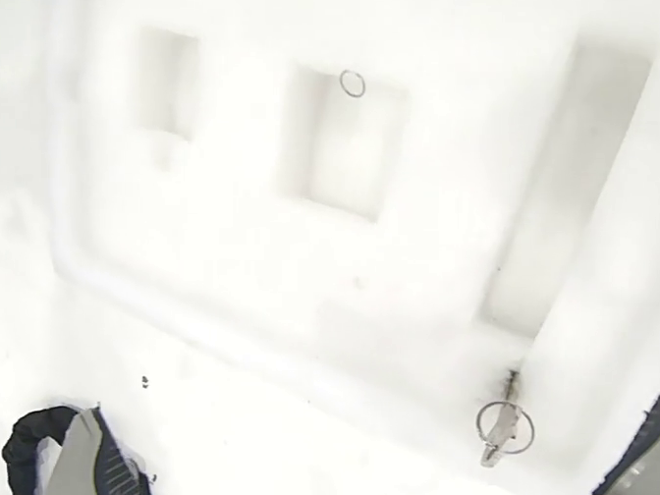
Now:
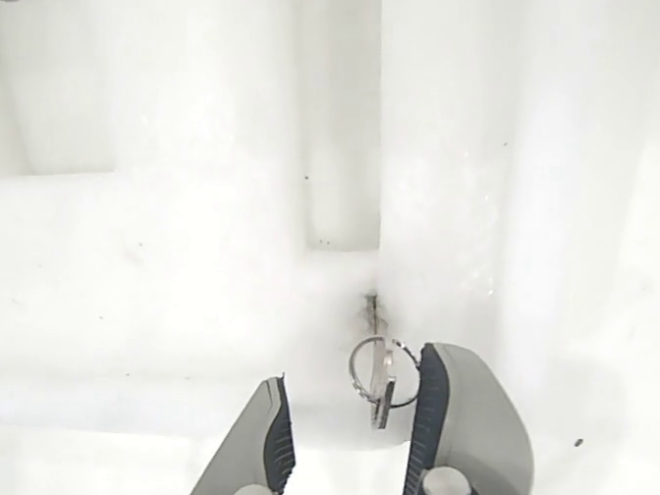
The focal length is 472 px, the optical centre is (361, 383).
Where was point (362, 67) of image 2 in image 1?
[572, 218]
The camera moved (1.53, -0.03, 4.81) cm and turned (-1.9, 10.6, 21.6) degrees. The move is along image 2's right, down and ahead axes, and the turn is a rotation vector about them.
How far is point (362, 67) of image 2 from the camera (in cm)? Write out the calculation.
In image 1: (572, 218)
Lens distortion: too large to triangulate
Depth ≈ 11.1 cm
